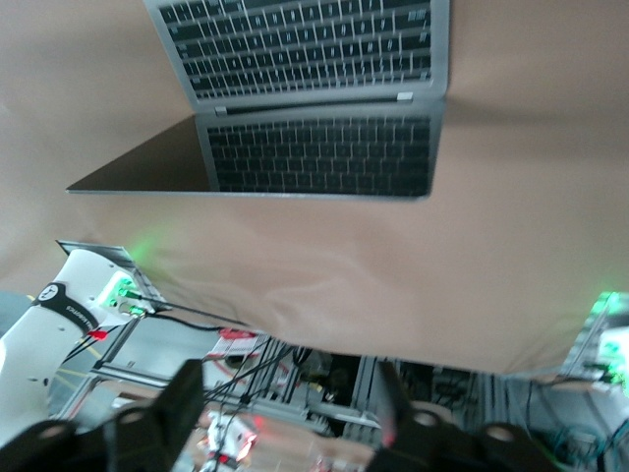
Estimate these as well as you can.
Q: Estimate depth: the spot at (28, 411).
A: 63.9 centimeters
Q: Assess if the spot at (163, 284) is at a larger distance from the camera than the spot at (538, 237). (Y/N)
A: Y
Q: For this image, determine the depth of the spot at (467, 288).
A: 57.0 centimeters
